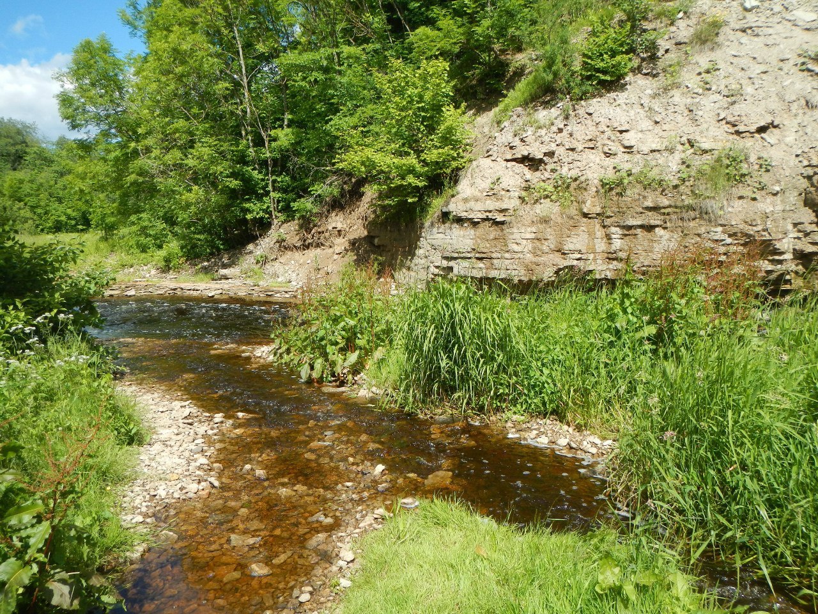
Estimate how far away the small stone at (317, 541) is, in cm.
408.6
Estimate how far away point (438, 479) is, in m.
5.109
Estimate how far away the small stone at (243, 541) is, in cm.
409.0
